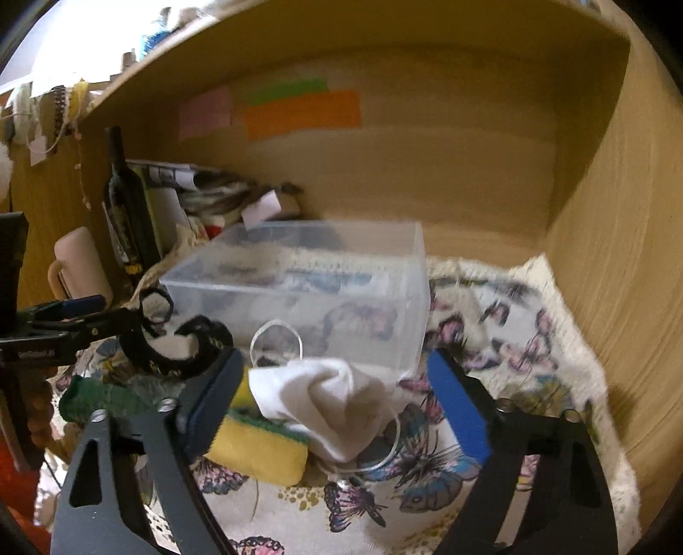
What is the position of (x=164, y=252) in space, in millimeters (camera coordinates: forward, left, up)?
(422, 321, 58)

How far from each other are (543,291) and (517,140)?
8.82 inches

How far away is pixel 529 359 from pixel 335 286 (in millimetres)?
242

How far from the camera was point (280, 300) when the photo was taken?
0.200 m

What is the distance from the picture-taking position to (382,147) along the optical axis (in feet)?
1.179

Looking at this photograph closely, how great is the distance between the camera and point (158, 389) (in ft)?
0.509

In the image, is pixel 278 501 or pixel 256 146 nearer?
pixel 278 501

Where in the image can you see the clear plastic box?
[307,290]

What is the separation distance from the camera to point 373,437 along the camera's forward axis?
0.154 meters

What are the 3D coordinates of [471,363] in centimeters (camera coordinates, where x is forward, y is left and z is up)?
(20.6, -12.2, -7.2)

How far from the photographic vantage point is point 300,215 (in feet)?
1.480

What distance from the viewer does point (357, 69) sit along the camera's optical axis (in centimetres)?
29.9

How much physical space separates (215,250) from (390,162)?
28.3 cm

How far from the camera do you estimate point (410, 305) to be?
0.170 metres

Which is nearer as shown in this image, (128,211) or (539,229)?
(128,211)

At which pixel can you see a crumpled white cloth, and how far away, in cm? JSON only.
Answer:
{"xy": [328, 398], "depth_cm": 12.7}

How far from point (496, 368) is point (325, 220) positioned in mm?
353

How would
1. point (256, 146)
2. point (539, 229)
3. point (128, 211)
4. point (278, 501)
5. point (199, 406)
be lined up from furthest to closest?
point (256, 146) > point (539, 229) > point (128, 211) > point (278, 501) > point (199, 406)

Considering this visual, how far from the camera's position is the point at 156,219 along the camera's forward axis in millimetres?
391
